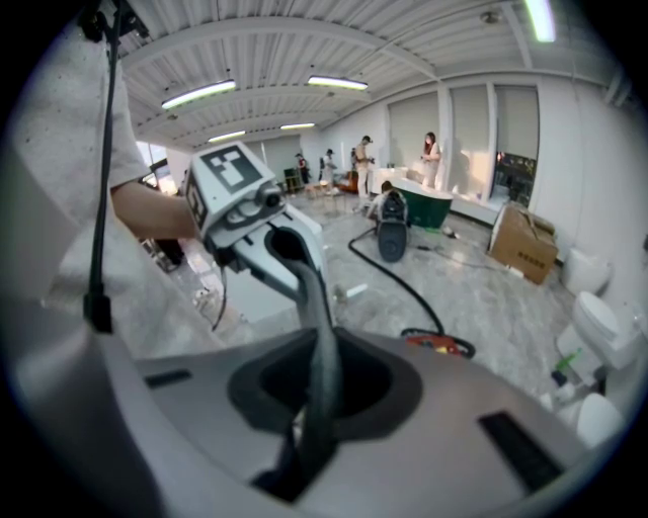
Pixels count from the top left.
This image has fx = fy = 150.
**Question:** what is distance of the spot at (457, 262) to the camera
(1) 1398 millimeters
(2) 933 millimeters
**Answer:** 1

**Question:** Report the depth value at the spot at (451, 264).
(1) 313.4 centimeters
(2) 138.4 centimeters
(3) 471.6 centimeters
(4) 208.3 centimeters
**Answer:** 2

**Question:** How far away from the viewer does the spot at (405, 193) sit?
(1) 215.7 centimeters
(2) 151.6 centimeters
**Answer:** 1

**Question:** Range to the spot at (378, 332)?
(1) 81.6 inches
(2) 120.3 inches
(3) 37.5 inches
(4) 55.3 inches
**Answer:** 3

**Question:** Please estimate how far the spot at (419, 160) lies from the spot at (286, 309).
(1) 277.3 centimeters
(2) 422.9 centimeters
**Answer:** 2

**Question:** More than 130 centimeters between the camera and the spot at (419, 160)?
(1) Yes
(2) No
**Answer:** 1

